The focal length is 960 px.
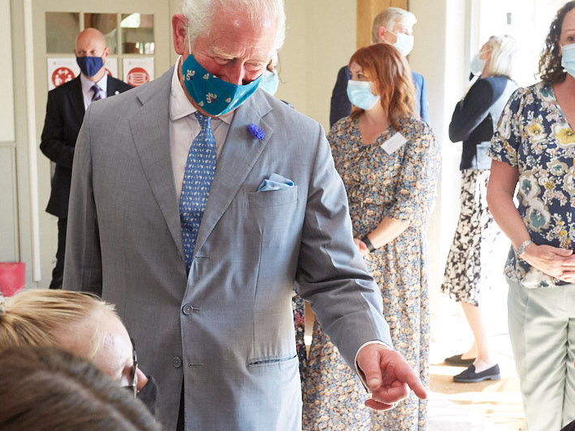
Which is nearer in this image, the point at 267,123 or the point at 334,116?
the point at 267,123

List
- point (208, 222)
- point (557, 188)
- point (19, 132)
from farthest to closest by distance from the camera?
point (19, 132)
point (557, 188)
point (208, 222)

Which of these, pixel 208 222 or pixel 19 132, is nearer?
pixel 208 222

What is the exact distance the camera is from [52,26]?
6.59m

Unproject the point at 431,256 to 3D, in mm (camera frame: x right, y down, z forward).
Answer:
(838, 238, 5589)

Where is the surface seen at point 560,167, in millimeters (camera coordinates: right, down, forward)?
(776, -137, 2728)

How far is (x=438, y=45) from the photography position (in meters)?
5.29

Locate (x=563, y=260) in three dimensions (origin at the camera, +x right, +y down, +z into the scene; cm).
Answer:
(77, 13, 267)

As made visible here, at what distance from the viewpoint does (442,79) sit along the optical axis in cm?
532

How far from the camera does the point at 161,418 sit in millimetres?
1809

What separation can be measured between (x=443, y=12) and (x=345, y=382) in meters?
2.49

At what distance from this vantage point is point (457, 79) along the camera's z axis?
533 cm

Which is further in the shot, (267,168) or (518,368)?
(518,368)

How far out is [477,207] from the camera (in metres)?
4.55

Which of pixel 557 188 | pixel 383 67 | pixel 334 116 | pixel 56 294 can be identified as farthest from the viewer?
pixel 334 116

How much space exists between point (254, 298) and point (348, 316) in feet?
0.60

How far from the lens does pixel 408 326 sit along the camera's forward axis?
3519 mm

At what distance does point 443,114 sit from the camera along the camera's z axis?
212 inches

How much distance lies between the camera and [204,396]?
1806 millimetres

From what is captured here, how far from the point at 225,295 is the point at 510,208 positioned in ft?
4.50

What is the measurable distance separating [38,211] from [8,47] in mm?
1121

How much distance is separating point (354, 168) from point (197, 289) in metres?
1.82

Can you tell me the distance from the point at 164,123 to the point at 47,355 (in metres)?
0.99
